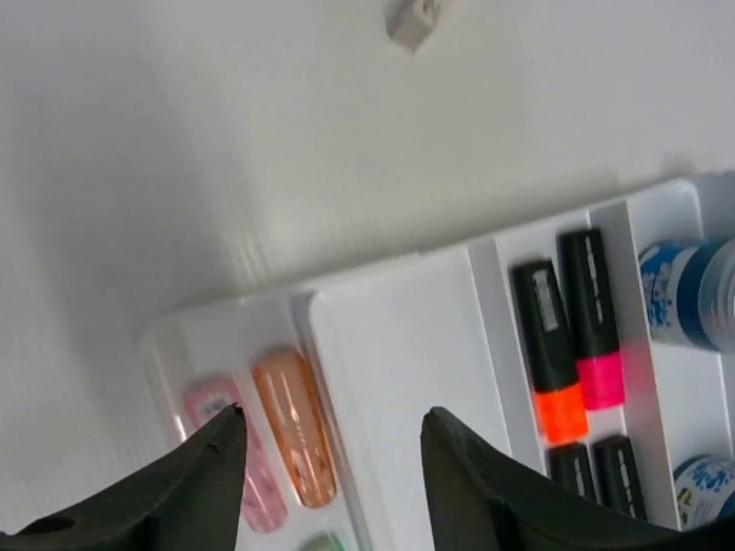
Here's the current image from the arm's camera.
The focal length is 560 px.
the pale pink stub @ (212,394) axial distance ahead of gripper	8.0 cm
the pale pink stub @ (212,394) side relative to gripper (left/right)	left
